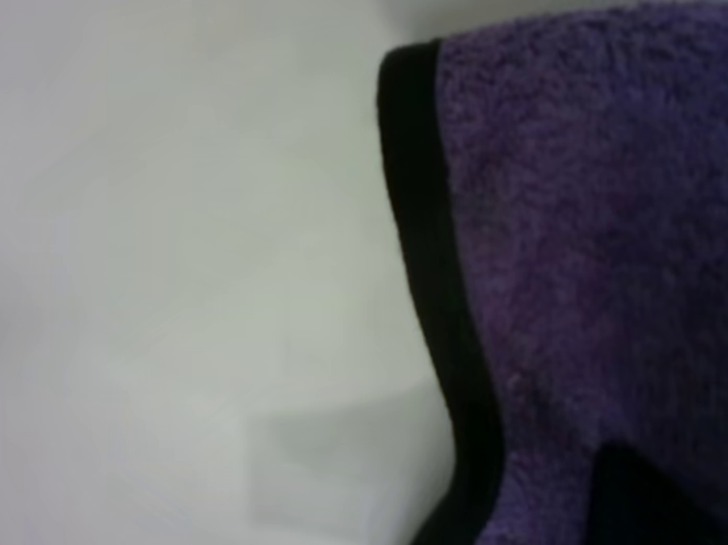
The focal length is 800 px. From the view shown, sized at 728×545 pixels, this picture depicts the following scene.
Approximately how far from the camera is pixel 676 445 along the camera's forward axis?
0.384ft

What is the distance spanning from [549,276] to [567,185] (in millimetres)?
13

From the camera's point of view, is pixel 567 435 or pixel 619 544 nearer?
pixel 619 544

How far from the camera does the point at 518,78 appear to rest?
10.9 centimetres

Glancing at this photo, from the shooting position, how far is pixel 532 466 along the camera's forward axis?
12.3 centimetres

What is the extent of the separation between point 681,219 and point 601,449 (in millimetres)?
35

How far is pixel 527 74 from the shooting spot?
0.358 feet

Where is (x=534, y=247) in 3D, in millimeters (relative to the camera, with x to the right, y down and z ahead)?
(24, -4, 115)

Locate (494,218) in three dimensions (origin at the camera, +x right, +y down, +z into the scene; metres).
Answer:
(0.019, -0.008, 0.114)

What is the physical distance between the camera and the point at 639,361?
0.12 m

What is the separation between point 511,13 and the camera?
0.374ft

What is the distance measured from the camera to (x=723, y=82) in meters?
0.11

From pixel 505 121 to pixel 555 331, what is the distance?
32mm

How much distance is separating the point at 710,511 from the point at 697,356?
0.03 m

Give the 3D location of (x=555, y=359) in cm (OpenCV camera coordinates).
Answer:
(2.8, 1.3, 11.8)

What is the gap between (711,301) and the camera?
11.2cm

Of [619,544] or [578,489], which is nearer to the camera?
[619,544]

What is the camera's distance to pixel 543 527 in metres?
0.12

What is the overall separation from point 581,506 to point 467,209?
50mm
